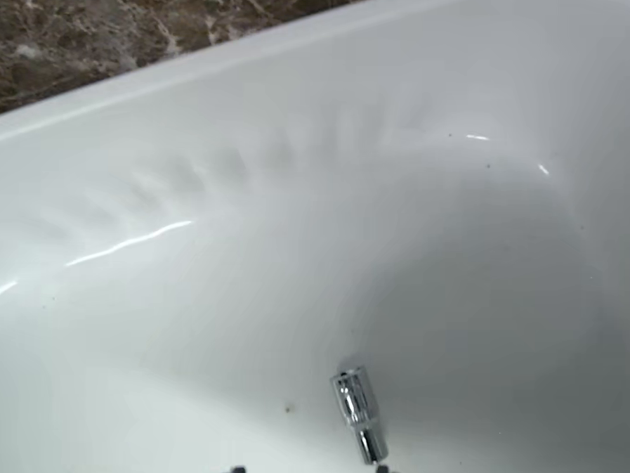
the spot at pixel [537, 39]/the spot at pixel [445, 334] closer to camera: the spot at pixel [537, 39]
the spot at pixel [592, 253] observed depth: 15.5 centimetres
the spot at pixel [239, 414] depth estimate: 15.4 centimetres
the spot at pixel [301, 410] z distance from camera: 15.4 centimetres
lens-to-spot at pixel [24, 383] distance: 15.4 centimetres
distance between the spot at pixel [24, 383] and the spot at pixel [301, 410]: 9.1 centimetres
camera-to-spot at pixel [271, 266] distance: 15.8 centimetres
